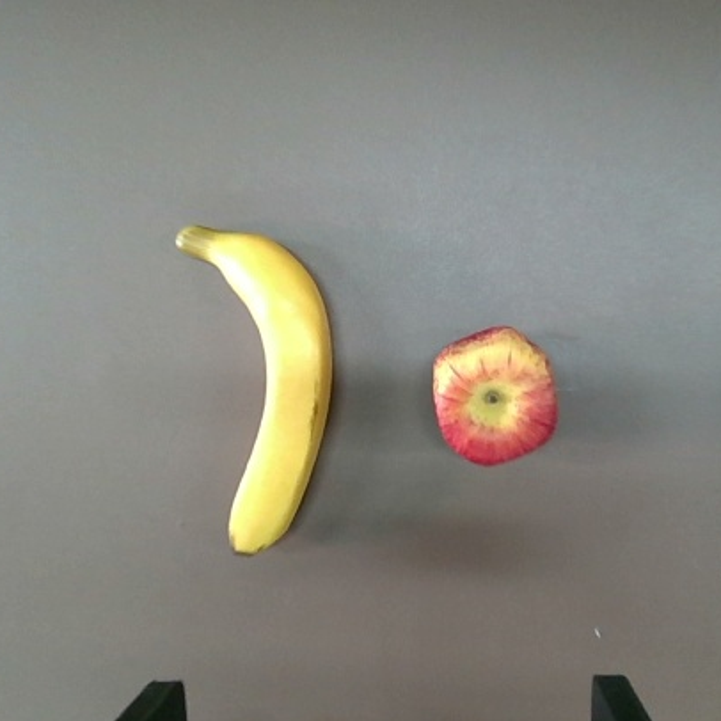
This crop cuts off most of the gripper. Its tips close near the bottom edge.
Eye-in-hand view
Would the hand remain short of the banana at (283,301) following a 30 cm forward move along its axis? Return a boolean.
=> false
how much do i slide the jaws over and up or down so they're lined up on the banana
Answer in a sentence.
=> To line the gripper up with the banana, it should move 7.3 cm to the left and 11.5 cm up.
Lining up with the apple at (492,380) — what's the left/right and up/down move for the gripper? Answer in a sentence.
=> Relative to where the gripper currently aims, the apple at (492,380) lies 3.8 cm to the right and 7.2 cm up.
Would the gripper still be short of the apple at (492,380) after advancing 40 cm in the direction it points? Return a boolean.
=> false
